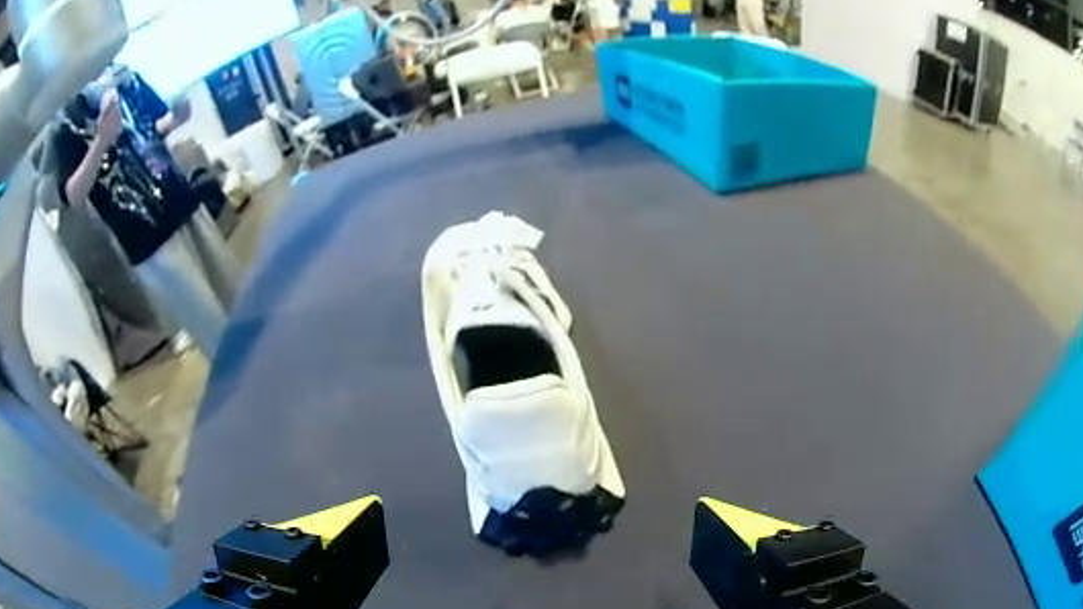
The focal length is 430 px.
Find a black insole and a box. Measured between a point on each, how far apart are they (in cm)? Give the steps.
Black insole: pixel (501, 346), depth ≈ 23.2 cm
Box: pixel (746, 113), depth ≈ 38.2 cm
Difference in the image plane ≈ 35.7 cm
Depth difference = 38.2 − 23.2 = 15.0 cm
Straight-line distance = √(difference in the image plane² + depth difference²) = √(35.7² + 15.0²) = 38.7 cm
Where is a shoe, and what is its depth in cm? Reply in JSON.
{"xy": [505, 291], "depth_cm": 24.3}
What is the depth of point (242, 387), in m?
0.372
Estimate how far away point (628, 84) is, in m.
0.556
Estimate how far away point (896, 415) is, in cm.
23.7
